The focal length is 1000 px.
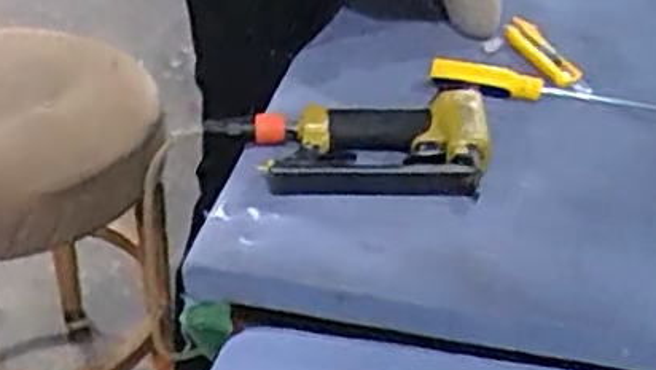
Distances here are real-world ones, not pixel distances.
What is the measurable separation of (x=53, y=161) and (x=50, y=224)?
8.3cm

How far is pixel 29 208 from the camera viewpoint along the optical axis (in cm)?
125.3

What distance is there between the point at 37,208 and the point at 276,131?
0.48 metres

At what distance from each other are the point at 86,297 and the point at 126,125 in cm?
64.8

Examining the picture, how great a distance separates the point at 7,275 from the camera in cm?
189.5

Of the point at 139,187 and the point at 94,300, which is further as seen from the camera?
the point at 94,300

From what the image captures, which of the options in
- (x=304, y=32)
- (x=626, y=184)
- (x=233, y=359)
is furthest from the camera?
(x=304, y=32)

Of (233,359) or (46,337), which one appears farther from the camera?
(46,337)

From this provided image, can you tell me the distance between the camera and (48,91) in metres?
1.39

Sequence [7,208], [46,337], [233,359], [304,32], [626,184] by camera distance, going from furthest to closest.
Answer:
[46,337]
[7,208]
[304,32]
[626,184]
[233,359]

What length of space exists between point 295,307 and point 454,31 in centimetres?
46.2

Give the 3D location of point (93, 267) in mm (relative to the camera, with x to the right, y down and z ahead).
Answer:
(-437, 152, 1877)

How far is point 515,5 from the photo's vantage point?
4.018 feet

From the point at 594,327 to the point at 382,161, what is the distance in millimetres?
234

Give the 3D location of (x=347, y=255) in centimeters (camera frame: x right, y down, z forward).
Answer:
(1.6, 5.5, 78.4)

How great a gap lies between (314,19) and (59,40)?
567mm

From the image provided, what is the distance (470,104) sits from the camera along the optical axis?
897 mm

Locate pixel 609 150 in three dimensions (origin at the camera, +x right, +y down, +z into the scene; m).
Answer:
(0.263, -0.032, 0.922)

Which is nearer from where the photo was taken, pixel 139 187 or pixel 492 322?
pixel 492 322

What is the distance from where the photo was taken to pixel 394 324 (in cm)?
77.8

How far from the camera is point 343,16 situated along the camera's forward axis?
3.810ft

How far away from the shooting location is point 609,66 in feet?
3.45

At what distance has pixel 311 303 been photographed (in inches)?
30.98
